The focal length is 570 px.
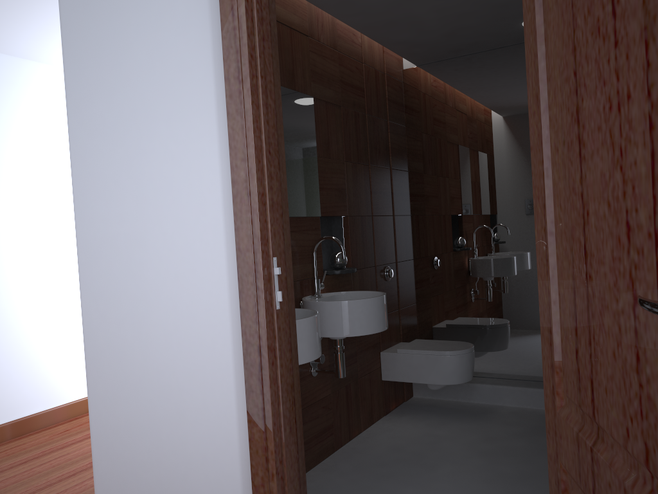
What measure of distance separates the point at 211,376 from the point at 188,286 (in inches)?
10.6

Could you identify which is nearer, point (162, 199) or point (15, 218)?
point (162, 199)

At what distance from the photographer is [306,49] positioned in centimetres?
300

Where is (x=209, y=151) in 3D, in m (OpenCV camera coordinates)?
(-0.34, -0.27, 1.60)

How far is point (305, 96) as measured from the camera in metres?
2.96

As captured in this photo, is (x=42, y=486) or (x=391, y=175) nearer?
(x=42, y=486)

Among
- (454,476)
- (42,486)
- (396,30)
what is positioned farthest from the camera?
(396,30)

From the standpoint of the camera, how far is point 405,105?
13.4 ft

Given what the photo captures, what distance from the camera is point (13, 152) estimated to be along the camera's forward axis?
372 centimetres

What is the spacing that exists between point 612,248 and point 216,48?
120 cm

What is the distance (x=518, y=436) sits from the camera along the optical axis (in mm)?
3135

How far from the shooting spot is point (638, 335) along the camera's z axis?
2.26ft

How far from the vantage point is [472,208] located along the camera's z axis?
3878 millimetres

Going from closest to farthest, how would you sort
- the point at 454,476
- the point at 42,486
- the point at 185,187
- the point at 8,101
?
the point at 185,187, the point at 454,476, the point at 42,486, the point at 8,101

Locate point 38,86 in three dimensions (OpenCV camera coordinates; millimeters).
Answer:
(-1987, -1096, 3895)

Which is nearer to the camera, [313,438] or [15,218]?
[313,438]

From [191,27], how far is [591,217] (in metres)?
1.24

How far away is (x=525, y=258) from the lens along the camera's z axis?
372cm

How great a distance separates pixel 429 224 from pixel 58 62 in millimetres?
2814

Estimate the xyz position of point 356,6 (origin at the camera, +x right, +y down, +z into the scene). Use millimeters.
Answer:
(139, -1225, 2908)

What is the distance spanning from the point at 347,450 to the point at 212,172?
2.03m

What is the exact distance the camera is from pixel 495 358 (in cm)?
385

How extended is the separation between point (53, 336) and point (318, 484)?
7.43 feet
